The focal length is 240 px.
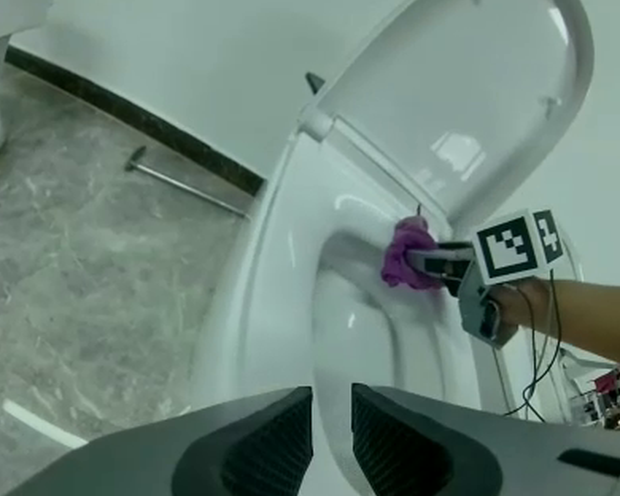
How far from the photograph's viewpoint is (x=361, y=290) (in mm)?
479

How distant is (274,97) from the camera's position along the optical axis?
685mm

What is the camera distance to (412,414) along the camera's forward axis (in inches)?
2.56

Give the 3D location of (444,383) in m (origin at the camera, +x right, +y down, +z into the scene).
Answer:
(0.180, 0.182, 0.266)

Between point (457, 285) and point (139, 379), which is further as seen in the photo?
point (139, 379)

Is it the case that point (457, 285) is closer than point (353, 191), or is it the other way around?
point (457, 285)

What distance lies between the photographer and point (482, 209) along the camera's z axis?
0.445 m

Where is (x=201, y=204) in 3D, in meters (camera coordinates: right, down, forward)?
(-0.363, -0.149, 0.771)

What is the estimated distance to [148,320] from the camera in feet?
1.622

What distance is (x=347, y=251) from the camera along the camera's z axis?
0.395 metres

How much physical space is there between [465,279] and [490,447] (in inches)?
9.40

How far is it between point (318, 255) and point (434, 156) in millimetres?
337

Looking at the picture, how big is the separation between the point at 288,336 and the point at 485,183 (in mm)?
508

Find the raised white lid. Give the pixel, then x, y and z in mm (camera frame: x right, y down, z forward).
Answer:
(479, 69), at (280, -312, 305)

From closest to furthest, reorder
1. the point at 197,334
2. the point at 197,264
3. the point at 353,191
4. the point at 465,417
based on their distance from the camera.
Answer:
1. the point at 465,417
2. the point at 353,191
3. the point at 197,334
4. the point at 197,264

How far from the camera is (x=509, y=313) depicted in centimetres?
22.2

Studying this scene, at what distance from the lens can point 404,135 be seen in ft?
1.303

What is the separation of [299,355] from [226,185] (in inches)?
33.49
